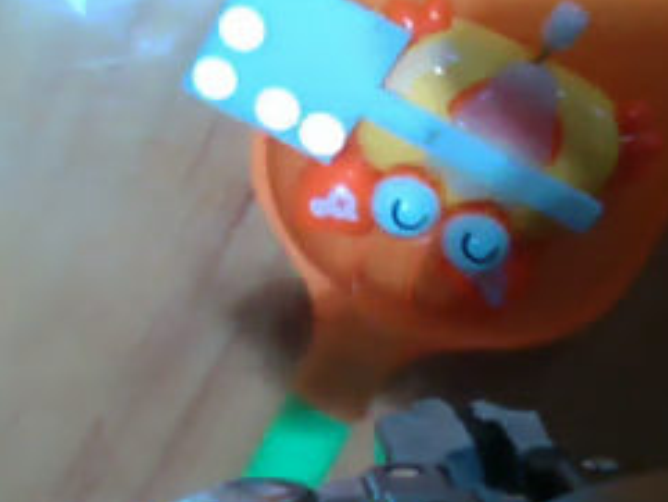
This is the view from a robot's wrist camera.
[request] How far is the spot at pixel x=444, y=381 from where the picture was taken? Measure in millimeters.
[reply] Roughly 354 mm
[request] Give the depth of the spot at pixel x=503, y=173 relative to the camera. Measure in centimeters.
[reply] Roughly 29.6 cm
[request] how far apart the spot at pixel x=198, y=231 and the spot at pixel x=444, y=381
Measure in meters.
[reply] Roughly 0.080 m
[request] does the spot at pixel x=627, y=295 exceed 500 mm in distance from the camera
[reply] No
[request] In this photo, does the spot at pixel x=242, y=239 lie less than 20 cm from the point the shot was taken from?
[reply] No
